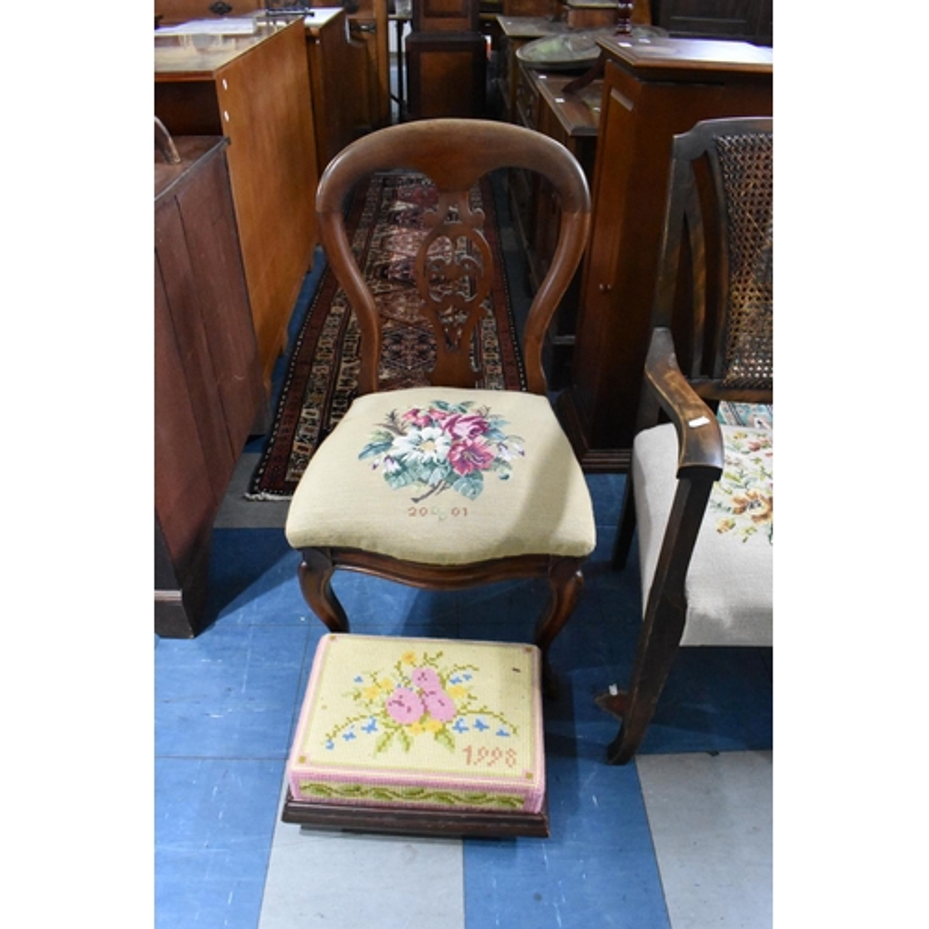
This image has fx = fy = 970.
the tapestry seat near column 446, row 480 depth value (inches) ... 53.3
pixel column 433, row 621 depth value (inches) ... 66.3
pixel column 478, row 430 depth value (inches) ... 56.5
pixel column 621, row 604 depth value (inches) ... 67.7
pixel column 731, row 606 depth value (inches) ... 48.0
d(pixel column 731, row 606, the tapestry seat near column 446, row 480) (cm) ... 41.5
